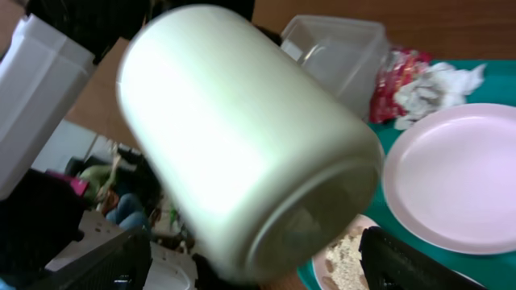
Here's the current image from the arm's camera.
the teal tray @ (492, 269) sideways distance from gripper: 24.6 centimeters to the right.
approach-axis distance from the fingertips to the teal tray @ (492, 269): 12.2 centimeters.
wrist image vertical delta from the tool axis to the teal tray @ (492, 269): 16.1 centimeters down.
